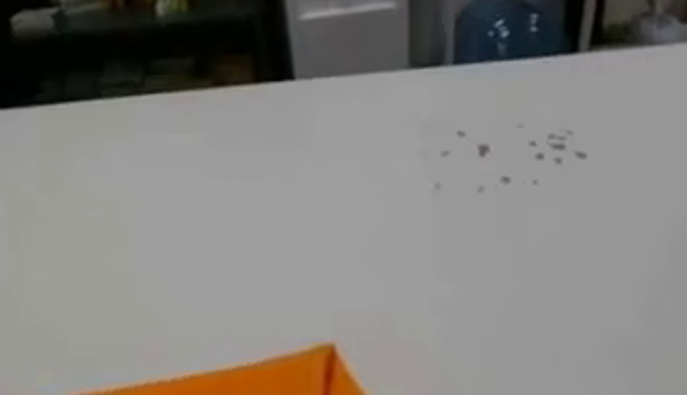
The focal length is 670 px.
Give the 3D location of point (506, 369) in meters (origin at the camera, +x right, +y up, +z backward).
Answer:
(0.087, -0.094, -0.365)

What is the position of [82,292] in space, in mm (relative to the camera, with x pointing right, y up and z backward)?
(-181, -65, -443)

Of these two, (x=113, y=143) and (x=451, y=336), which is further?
(x=113, y=143)

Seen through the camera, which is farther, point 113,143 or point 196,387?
point 113,143

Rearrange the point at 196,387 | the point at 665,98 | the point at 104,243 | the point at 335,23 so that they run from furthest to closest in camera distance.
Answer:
the point at 335,23
the point at 665,98
the point at 104,243
the point at 196,387

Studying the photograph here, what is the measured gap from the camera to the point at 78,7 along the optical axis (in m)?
1.893

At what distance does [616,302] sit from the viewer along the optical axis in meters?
0.399

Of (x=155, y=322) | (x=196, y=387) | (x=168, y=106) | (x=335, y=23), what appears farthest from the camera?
(x=335, y=23)

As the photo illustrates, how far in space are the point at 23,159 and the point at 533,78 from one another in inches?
18.48

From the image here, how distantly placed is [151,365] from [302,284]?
10.9 cm

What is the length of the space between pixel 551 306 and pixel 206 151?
1.037ft

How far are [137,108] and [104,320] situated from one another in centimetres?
29.5

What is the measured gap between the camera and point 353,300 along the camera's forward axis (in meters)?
0.416

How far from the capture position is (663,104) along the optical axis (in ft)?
1.861

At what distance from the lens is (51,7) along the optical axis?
1.910m

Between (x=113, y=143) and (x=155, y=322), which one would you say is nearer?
(x=155, y=322)

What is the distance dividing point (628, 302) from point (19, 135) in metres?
0.553

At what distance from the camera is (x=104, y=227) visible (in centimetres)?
50.1

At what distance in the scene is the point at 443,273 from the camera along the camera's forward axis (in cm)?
42.9

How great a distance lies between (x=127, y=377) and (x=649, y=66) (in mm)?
511

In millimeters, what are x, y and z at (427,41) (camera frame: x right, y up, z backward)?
(221, 423, -1912)

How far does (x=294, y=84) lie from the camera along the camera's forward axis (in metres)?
0.661

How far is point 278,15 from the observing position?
5.729 ft
